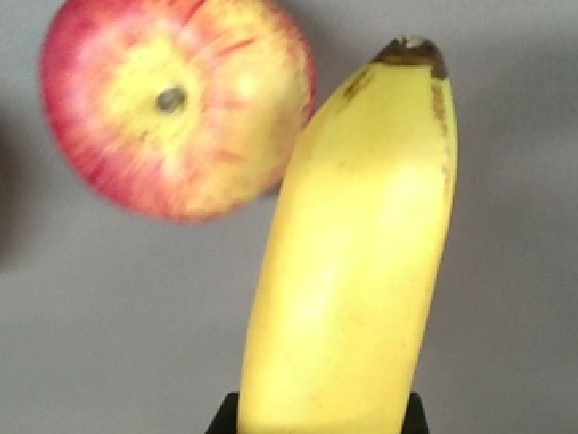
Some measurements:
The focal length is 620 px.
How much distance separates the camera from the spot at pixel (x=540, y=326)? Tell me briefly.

22 centimeters or so.

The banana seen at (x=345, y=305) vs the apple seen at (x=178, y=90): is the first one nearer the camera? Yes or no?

Yes.

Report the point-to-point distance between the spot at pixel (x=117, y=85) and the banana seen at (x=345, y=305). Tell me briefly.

Best guess: 8 centimeters.

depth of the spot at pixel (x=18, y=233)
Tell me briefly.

About 25 centimeters from the camera.

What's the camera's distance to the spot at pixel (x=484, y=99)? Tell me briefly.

The depth is 21 centimeters.

